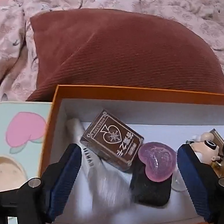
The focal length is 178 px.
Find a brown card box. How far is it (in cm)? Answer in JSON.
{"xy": [112, 142], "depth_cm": 17.0}
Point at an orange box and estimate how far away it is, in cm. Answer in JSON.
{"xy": [60, 93], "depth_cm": 16.2}
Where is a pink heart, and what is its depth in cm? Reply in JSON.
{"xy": [157, 164], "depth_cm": 15.2}
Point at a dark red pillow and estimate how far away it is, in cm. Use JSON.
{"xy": [118, 53], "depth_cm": 21.8}
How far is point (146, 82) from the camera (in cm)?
22.5
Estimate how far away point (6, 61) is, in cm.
35.1
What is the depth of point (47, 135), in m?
0.131
